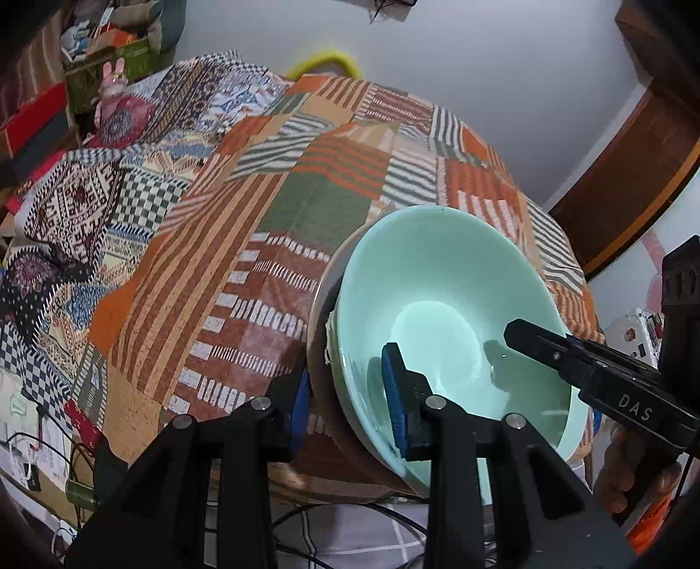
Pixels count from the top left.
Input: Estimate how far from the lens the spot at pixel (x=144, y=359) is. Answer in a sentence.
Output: From where the picture was taken, the spot at pixel (x=144, y=359) is about 172 mm away.
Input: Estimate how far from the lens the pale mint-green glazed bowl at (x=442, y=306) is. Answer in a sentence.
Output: From where the picture was taken, the pale mint-green glazed bowl at (x=442, y=306) is about 159 mm away.
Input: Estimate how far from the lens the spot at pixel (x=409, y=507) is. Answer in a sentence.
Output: From where the picture was taken, the spot at pixel (x=409, y=507) is about 154 mm away.
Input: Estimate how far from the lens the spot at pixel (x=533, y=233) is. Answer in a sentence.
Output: From where the picture was taken, the spot at pixel (x=533, y=233) is about 400 mm away.
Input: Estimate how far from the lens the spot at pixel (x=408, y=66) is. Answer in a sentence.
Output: From where the picture was taken, the spot at pixel (x=408, y=66) is about 1098 mm away.
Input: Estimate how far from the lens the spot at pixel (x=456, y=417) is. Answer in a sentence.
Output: From where the picture was taken, the spot at pixel (x=456, y=417) is about 68 mm away.
